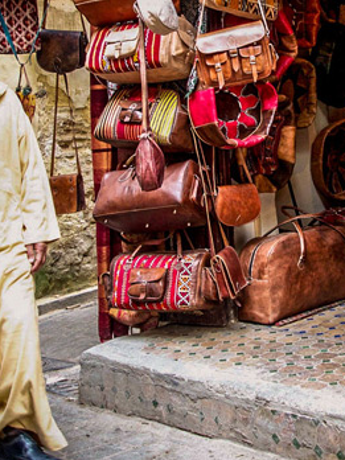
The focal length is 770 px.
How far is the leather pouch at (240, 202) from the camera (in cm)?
448.8
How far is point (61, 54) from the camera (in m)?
5.277
